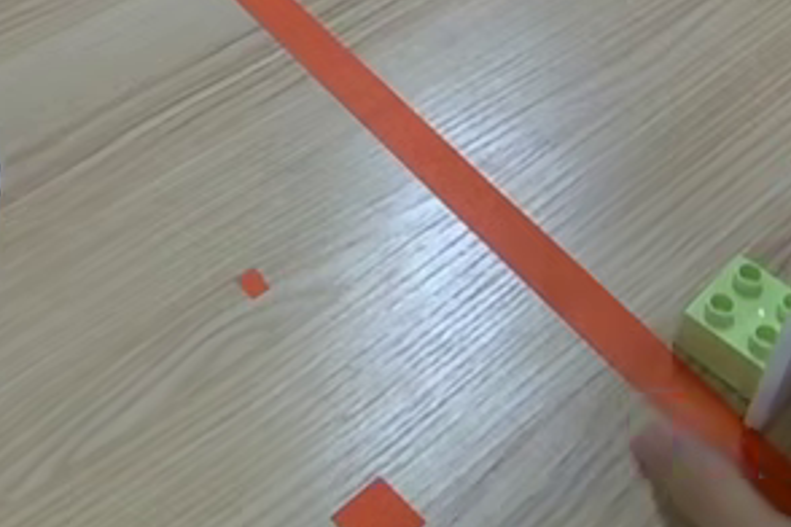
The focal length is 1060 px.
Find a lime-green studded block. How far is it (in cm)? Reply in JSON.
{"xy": [733, 326], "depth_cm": 32.7}
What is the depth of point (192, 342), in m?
0.345
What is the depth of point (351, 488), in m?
0.314
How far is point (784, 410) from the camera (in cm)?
32.9
